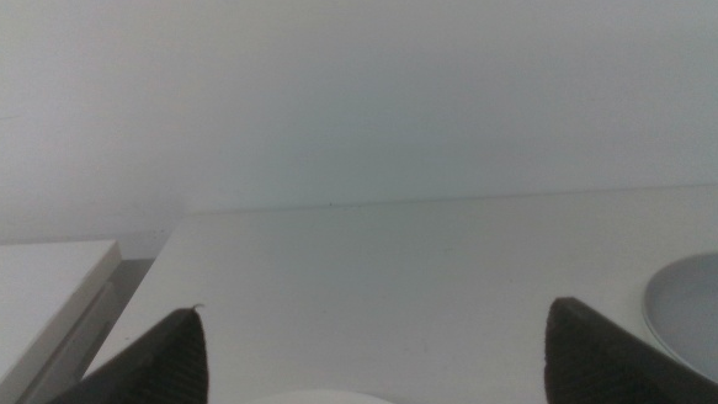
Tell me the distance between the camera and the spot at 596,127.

Approx. 621 mm

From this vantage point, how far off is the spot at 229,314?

Approx. 471 mm

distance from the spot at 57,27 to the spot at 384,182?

Approx. 378 mm

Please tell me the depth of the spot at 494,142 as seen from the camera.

Approx. 626 mm

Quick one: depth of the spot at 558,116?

Approx. 615 mm

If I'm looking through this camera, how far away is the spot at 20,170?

Approx. 637 mm

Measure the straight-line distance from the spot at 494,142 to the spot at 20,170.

Approx. 538 mm

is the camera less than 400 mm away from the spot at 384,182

No

